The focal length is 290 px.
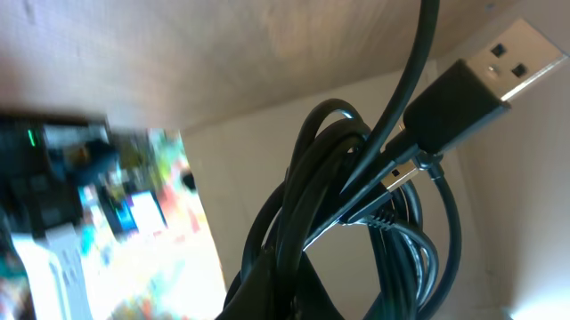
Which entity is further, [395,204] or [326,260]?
[326,260]

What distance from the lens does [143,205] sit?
7.238ft

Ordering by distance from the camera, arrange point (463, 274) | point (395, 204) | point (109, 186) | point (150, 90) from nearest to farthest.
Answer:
point (395, 204), point (150, 90), point (463, 274), point (109, 186)

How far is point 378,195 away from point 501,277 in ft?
2.98

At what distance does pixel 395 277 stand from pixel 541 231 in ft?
2.07

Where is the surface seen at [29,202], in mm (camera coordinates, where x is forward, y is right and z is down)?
(366, -328, 53)

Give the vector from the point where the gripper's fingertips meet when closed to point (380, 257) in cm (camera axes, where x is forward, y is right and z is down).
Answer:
(3.9, 4.5, 1.1)

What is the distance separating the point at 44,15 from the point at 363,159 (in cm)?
25.9

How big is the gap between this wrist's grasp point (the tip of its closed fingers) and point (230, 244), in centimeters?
88.3

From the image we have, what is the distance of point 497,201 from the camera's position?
2.255 ft

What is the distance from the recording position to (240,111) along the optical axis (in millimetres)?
817

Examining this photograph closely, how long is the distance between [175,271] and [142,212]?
1.877 ft

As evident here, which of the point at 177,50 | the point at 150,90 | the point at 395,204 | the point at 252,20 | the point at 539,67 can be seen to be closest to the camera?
the point at 539,67

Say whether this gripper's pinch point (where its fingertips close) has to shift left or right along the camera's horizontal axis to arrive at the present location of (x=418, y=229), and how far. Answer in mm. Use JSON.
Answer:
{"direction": "right", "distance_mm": 62}

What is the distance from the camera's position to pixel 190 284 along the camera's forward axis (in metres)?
2.37

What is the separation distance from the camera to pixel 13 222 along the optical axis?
1.196ft

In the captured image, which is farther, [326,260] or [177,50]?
[326,260]

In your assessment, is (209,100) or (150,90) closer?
(150,90)

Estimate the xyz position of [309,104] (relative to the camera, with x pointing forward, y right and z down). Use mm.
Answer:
(856, 70, -167)

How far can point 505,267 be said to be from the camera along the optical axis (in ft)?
2.42

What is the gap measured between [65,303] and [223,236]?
55.3cm

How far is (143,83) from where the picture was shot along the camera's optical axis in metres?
0.40

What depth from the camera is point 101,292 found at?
7.766 feet

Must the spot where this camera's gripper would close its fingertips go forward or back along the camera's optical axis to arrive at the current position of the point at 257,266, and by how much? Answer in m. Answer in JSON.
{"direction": "back", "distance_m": 0.018}

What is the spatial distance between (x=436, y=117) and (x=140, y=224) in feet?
8.13

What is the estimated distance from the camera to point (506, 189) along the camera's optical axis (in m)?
0.64

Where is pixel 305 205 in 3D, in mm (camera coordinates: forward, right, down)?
(89, 6, 14)
